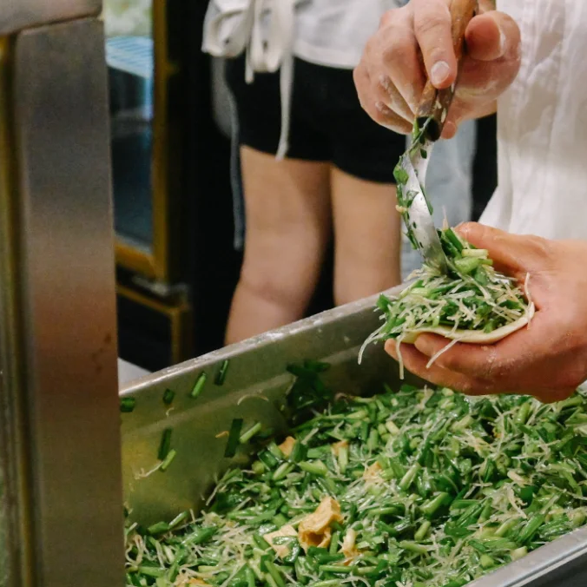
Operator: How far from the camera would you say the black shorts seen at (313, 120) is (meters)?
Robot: 3.164 meters
